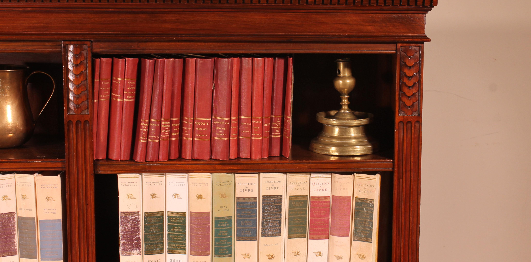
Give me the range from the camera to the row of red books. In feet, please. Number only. 4.0
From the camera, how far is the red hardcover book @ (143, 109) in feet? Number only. 4.0
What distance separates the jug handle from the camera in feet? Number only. 4.5
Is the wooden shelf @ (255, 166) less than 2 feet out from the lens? No.
